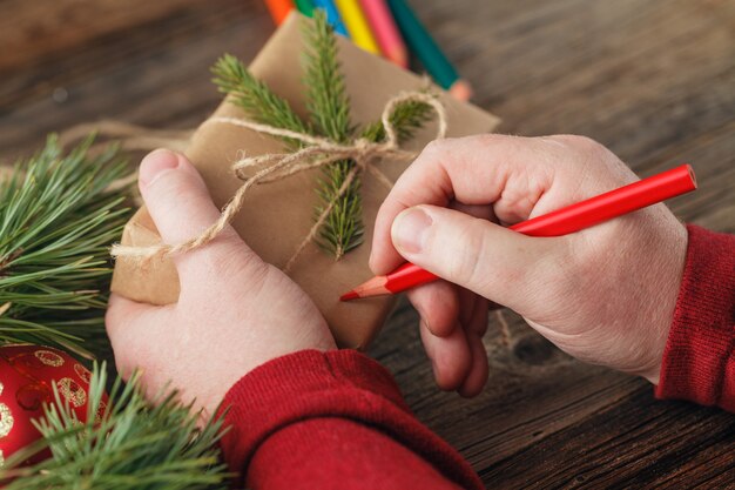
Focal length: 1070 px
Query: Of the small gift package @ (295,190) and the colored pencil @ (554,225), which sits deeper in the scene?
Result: the small gift package
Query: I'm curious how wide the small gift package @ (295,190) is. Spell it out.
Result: twelve centimetres
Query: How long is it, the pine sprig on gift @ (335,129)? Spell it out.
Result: eleven centimetres
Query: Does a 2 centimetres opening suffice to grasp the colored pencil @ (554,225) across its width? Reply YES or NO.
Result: YES
